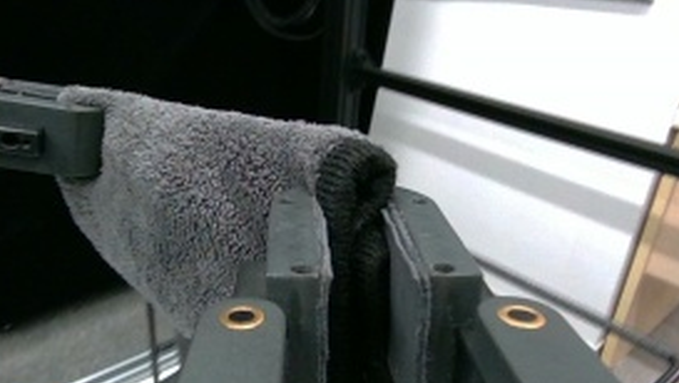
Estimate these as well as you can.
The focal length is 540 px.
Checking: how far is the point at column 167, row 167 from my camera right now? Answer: 14.6 cm, roughly.
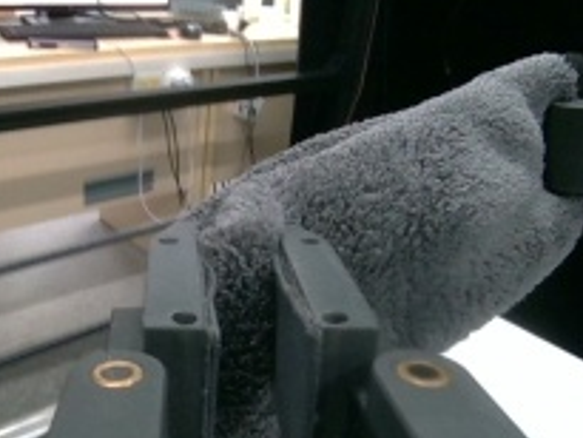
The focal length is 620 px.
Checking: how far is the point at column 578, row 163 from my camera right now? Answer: 16.9 cm, roughly.
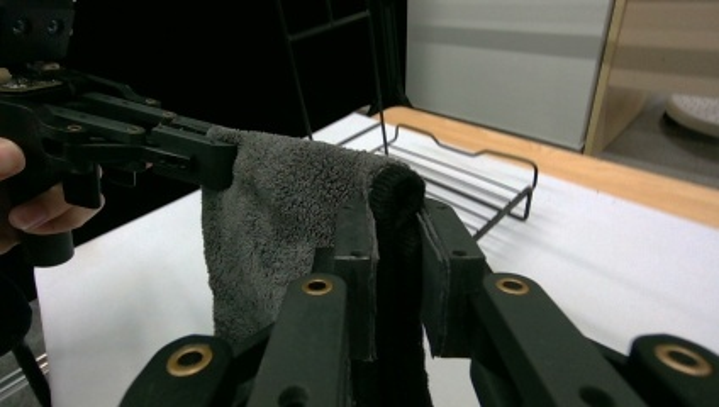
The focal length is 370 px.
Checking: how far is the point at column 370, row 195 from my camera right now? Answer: 9.7 cm, roughly.
